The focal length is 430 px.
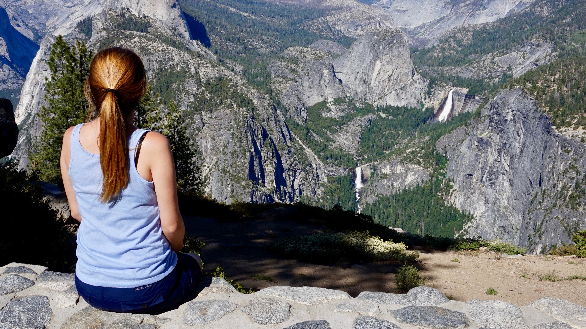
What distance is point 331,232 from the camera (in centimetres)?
1773

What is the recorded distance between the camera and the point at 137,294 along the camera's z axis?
3994 millimetres

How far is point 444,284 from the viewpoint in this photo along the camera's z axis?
11146 millimetres

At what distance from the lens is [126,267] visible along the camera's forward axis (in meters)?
3.90

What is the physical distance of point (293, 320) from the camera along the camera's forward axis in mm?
4343

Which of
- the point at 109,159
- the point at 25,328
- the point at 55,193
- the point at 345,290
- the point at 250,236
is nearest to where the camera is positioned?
the point at 109,159

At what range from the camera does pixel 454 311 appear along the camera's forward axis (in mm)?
4663

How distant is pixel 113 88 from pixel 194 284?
2.29m

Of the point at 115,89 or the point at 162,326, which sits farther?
the point at 162,326

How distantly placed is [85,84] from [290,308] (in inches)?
117

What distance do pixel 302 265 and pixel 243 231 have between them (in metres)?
6.14

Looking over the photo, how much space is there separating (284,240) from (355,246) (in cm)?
263

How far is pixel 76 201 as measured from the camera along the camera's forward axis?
163 inches

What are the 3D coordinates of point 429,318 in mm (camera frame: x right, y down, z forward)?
(1366, 1532, 4391)

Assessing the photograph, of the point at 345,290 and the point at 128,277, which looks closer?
the point at 128,277

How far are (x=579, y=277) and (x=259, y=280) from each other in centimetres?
812

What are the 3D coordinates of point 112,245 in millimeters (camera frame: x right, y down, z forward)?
(-1603, 713, 3845)

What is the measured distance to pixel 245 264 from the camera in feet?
42.5

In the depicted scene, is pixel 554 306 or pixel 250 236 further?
pixel 250 236

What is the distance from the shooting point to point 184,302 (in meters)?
4.59

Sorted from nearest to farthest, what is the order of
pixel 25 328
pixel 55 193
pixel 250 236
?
pixel 25 328 → pixel 55 193 → pixel 250 236

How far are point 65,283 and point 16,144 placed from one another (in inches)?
489

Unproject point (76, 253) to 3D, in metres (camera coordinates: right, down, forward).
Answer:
(-1.95, 0.79, 3.89)
